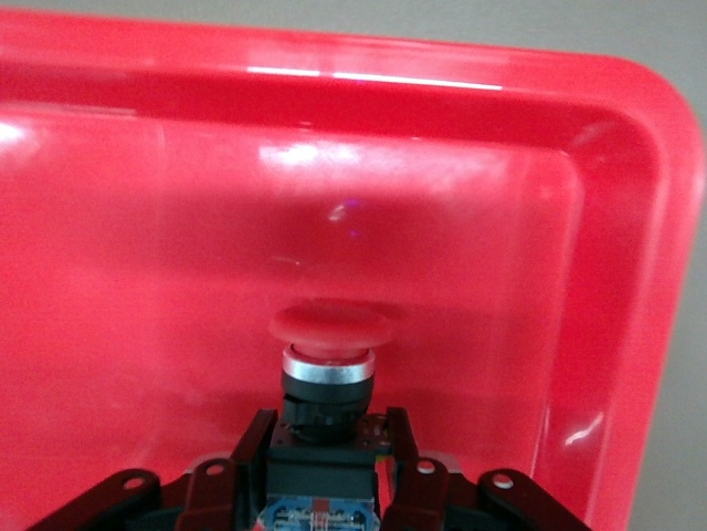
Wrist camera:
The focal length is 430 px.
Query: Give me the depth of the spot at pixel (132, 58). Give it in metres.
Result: 0.122 m.
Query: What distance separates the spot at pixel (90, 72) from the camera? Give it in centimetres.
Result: 12.7 cm.
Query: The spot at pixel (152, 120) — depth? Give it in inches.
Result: 6.0 in.
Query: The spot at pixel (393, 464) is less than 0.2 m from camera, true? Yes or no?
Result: Yes.
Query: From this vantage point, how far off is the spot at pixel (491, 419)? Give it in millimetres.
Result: 174 mm.
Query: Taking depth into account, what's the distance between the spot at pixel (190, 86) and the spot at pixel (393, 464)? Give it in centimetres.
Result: 13.1 cm.
